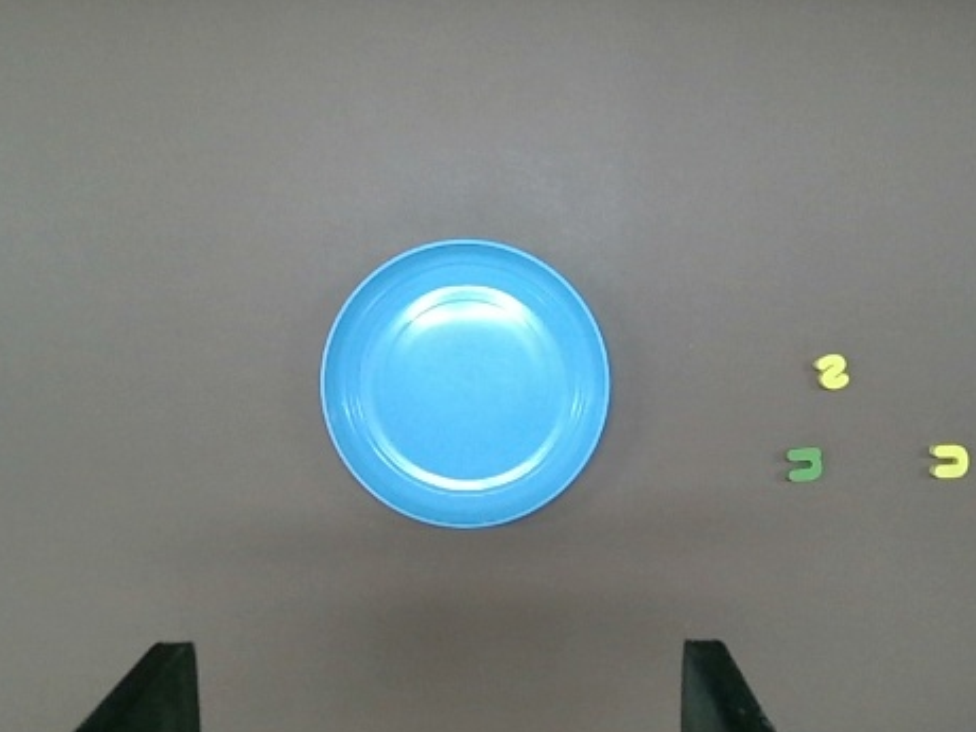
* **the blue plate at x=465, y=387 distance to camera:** 58.1 centimeters.
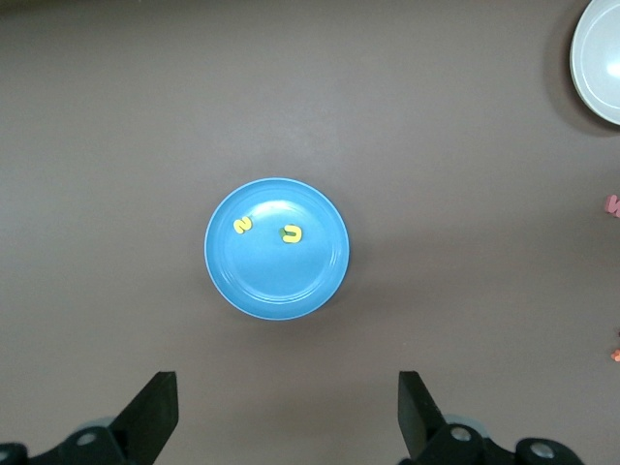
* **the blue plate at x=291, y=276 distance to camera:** 53.7 centimeters.
